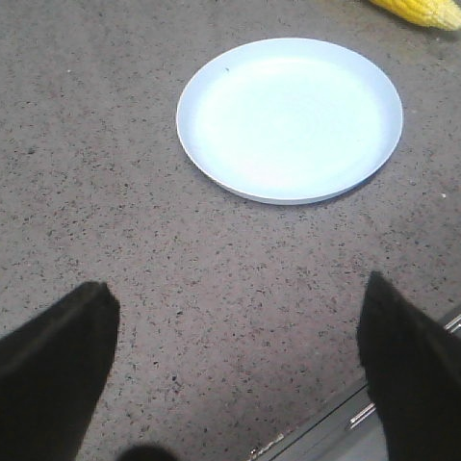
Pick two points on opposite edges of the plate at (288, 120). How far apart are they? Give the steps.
True size ≈ 18.1 cm
Edge pixels: (176, 120), (401, 120)
Size in pixels = 401 - 176 = 225 px
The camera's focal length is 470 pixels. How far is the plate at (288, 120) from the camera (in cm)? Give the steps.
Distance from the camera = focal length * true size / size in pixels = 470 * 18.1 / 225 = 37.8 cm
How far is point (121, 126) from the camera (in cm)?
41.4
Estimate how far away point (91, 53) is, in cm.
47.6
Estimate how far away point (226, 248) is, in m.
0.339
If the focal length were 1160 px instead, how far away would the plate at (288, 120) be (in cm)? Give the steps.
Distance from the camera = focal length * true size / size in pixels = 1160 * 18.1 / 225 = 93.3 cm
